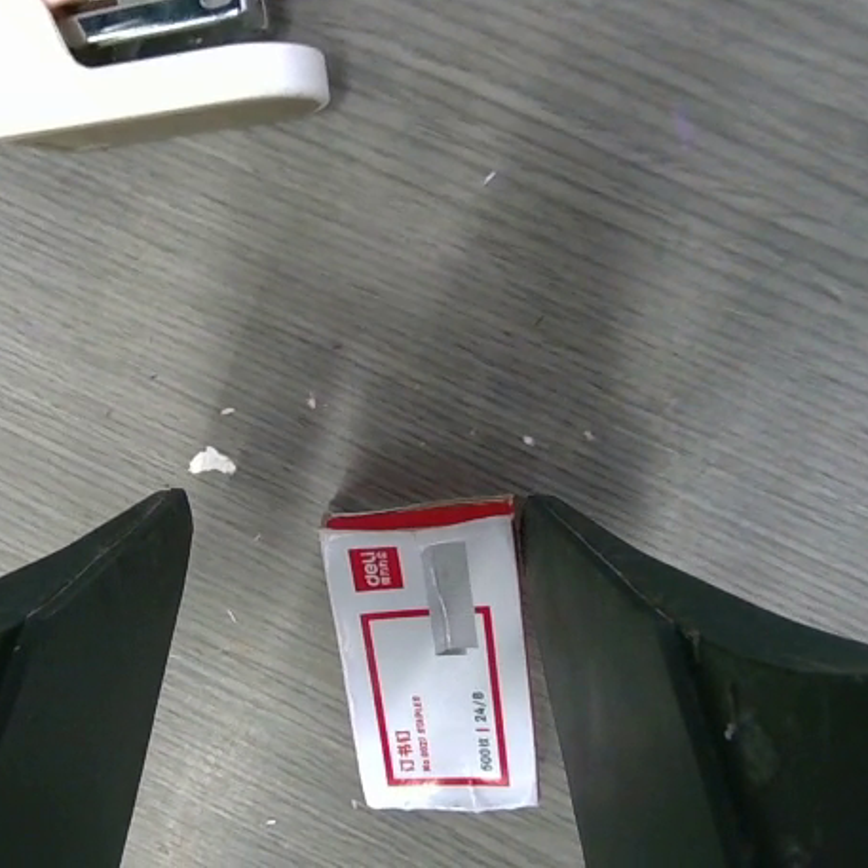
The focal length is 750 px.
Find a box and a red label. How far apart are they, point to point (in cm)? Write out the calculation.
Box: pixel (422, 578), depth ~ 15.0 cm
Red label: pixel (377, 565), depth ~ 15.0 cm
Offset in the image plane ~ 1.0 cm
Depth offset = 15.0 - 15.0 = 0.0 cm
Total distance = sqrt(offset in the image plane**2 + depth offset**2) = sqrt(1.0**2 + 0.0**2) = 1.0 cm
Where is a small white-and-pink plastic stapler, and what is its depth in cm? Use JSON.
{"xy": [166, 52], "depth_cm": 12.0}
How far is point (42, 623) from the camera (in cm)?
8.5
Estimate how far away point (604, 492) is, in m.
0.150
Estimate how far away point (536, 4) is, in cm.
12.8
